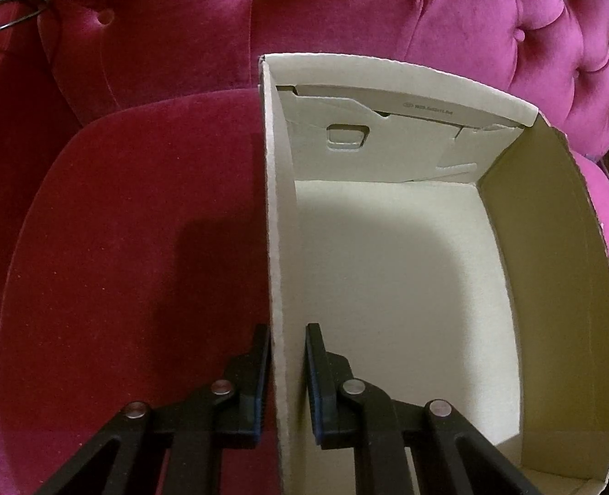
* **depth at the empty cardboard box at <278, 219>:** 88 millimeters
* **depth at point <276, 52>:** 268 millimeters
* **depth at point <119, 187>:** 227 millimeters
